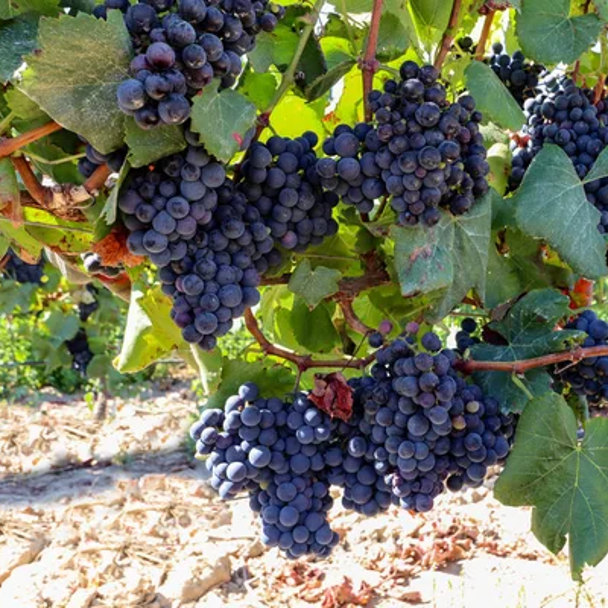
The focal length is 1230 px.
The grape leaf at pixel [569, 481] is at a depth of eighty-eight centimetres.
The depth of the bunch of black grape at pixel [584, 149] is ninety-five centimetres.
